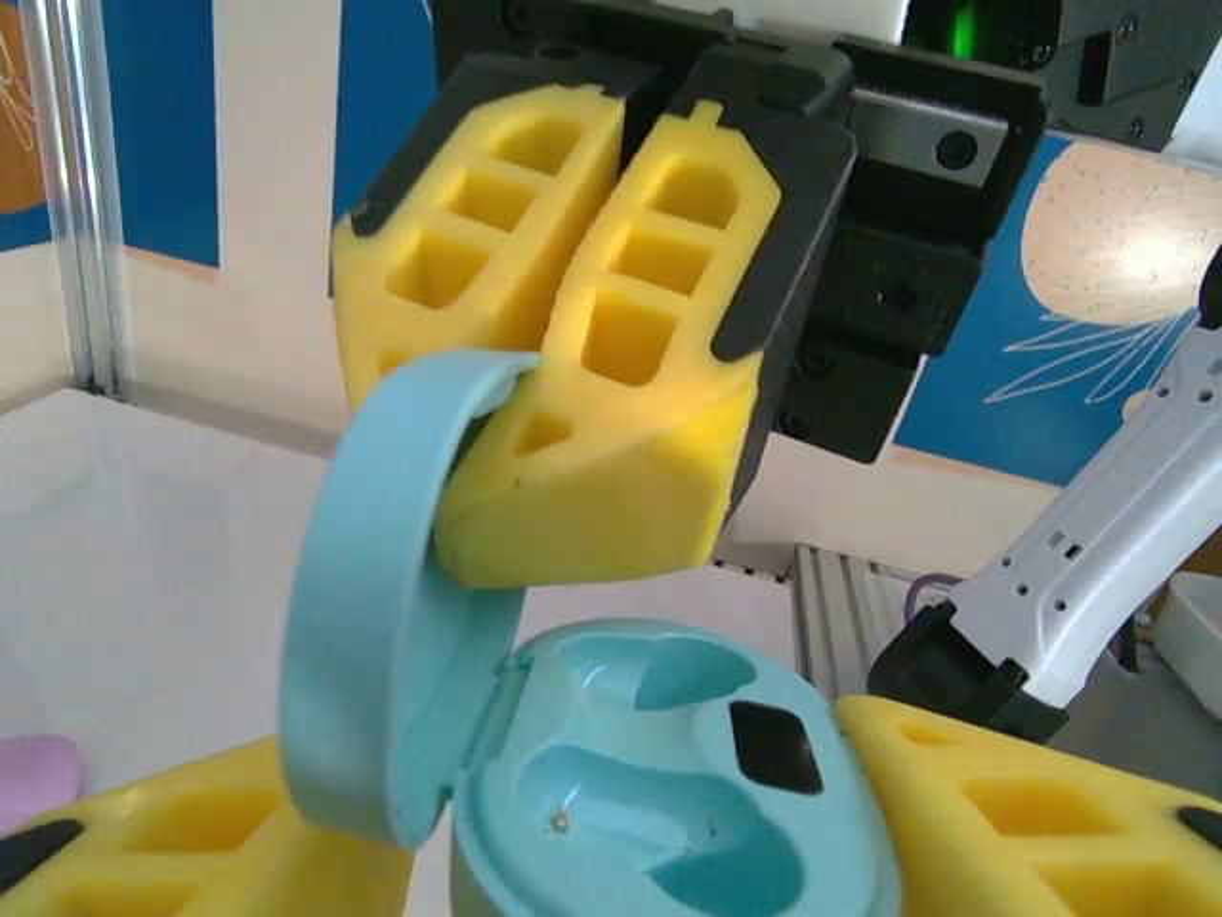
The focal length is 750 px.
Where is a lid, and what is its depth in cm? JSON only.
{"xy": [382, 612], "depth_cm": 5.2}
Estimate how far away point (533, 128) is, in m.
0.10
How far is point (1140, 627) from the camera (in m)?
0.70
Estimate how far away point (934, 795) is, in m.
0.06
